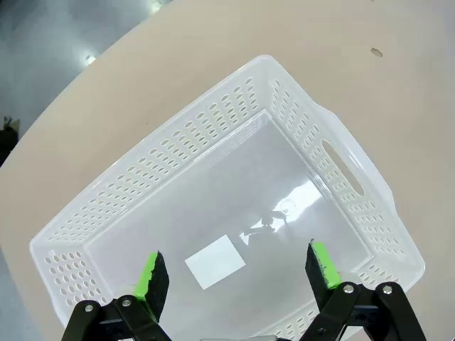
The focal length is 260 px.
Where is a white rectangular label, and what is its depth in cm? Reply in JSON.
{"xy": [215, 262], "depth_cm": 23.8}
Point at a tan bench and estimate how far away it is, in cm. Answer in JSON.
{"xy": [341, 42], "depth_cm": 24.9}
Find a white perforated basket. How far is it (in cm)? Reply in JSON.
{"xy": [212, 120], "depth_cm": 21.0}
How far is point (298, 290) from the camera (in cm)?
22.3
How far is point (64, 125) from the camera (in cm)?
28.9
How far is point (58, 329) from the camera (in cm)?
25.3
